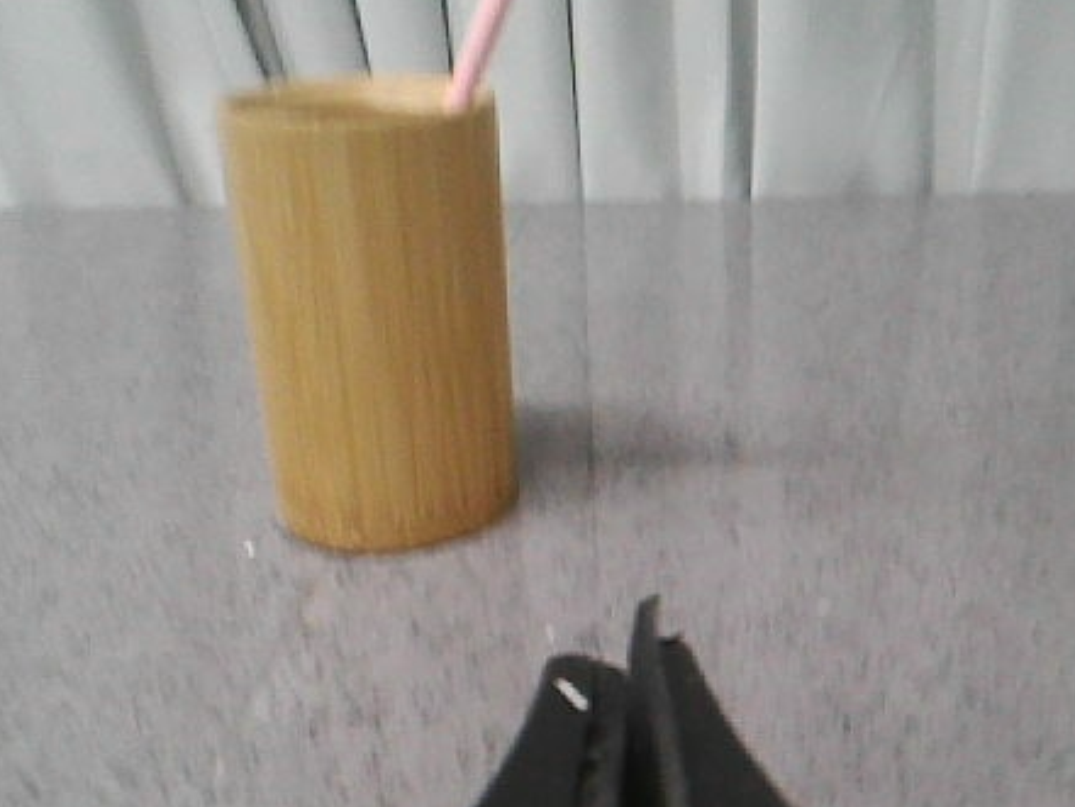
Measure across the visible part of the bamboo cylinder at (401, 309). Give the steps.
Real size ≈ 7.6 cm
Endpoints: (250, 326), (504, 299)
Size in the image = √((504 − 250)² + (326 − 299)²) = 255 px
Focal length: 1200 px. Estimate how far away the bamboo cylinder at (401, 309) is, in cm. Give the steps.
Distance from the camera = focal length × real size / size in the image = 1200 × 7.6 / 255 = 35.8 cm
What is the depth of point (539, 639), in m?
0.328
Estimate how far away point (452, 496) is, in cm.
37.2
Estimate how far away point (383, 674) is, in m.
0.317
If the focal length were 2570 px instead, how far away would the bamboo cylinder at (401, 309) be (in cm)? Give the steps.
Distance from the camera = focal length × real size / size in the image = 2570 × 7.6 / 255 = 76.6 cm
